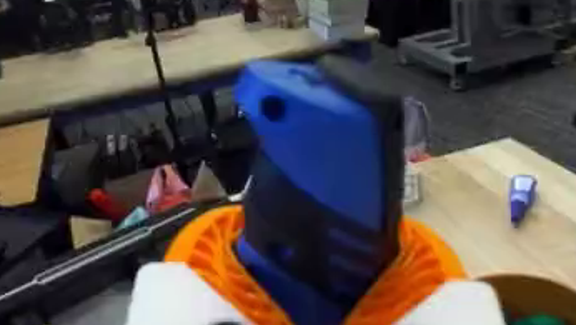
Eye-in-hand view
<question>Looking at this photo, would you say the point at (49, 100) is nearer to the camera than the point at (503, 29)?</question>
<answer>Yes.</answer>
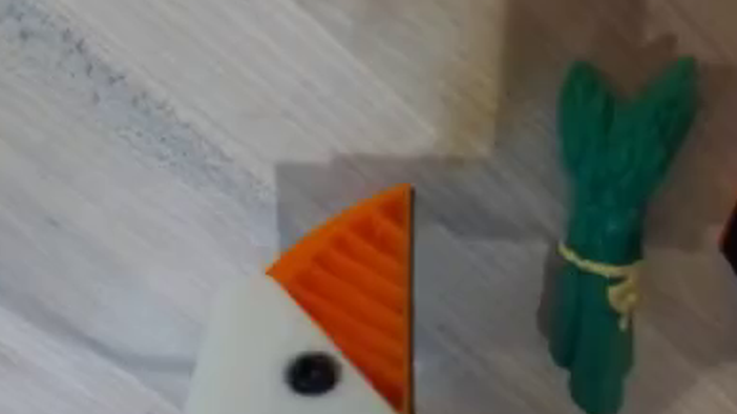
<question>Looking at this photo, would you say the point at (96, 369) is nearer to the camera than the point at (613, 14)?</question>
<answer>No.</answer>
